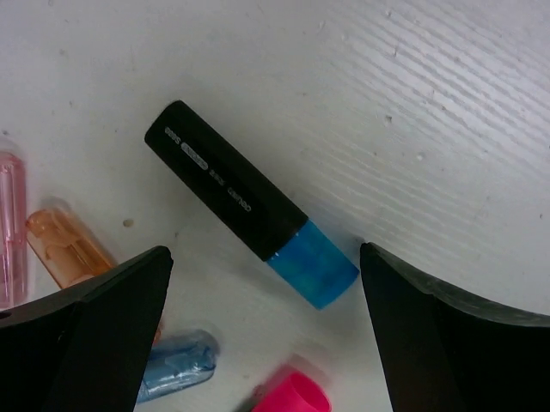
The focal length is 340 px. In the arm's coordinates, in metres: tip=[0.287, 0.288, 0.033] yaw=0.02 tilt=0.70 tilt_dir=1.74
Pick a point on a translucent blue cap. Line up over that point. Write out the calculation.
Translucent blue cap: at (308, 262)
Going straight down, the gripper lands at: (264, 252)
Offset right in the image ≈ 0.019 m
Offset up in the image ≈ 0.000 m
Image right, in the arm's axes = (cos(yaw), sin(yaw)) = (cos(0.02), sin(0.02)) = (1.000, 0.020)
Image up, in the arm's axes = (-sin(yaw), cos(yaw)) = (-0.020, 1.000)
Move = offset right · image right + offset up · image up = 0.019 · (1.000, 0.020) + 0.000 · (-0.020, 1.000) = (0.019, 0.000) m
Target = tip + move = (0.287, 0.288) + (0.019, 0.000) = (0.306, 0.288) m
Distance to move = √(0.019² + 0.000²) = 0.019 m
Already lined up (within 0.02 m)? 0.019 < 0.02, so yes
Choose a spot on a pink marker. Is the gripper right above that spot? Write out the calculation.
Pink marker: at (12, 169)
Going straight down, the gripper lands at: (264, 252)
Offset right in the image ≈ -0.116 m
Offset up in the image ≈ 0.036 m
Image right, in the arm's axes = (cos(yaw), sin(yaw)) = (cos(0.02), sin(0.02)) = (1.000, 0.020)
Image up, in the arm's axes = (-sin(yaw), cos(yaw)) = (-0.020, 1.000)
Move = offset right · image right + offset up · image up = -0.116 · (1.000, 0.020) + 0.036 · (-0.020, 1.000) = (-0.117, 0.034) m
Target = tip + move = (0.287, 0.288) + (-0.117, 0.034) = (0.170, 0.322) m
Distance to move = √((-0.117)² + 0.034²) = 0.122 m
Lined up (within 0.02 m)? 0.122 ≥ 0.02, so no
